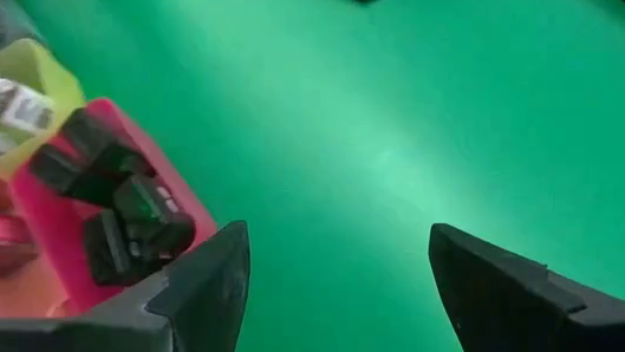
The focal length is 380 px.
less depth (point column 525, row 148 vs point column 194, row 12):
point column 525, row 148
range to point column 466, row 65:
36.8 cm
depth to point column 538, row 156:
33.3 cm
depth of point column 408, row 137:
36.0 cm
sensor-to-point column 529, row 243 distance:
31.6 cm
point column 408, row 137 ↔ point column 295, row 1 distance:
20.5 cm
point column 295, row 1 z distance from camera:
42.9 cm
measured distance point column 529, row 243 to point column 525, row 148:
8.3 cm
